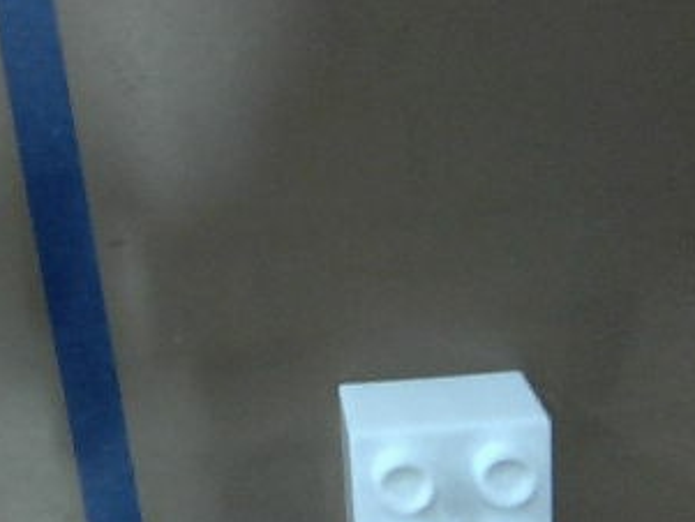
<question>What is the depth value of pixel <227, 430>?</question>
<answer>approximately 7.2 inches</answer>
<question>What is the depth value of the block at pixel <446, 486>?</question>
<answer>approximately 6.8 inches</answer>
<question>What is the depth value of pixel <684, 375>?</question>
<answer>approximately 7.3 inches</answer>
<question>What is the depth value of pixel <72, 31>?</question>
<answer>approximately 6.3 inches</answer>
<question>What is the depth value of pixel <308, 396>?</question>
<answer>approximately 7.2 inches</answer>
<question>What is the depth value of pixel <506, 54>?</question>
<answer>approximately 6.6 inches</answer>
<question>Any idea how far the block at pixel <446, 486> is from pixel <506, 54>?</question>
<answer>approximately 2.7 inches</answer>
<question>distance camera pixel <79, 68></question>
<answer>approximately 6.4 inches</answer>
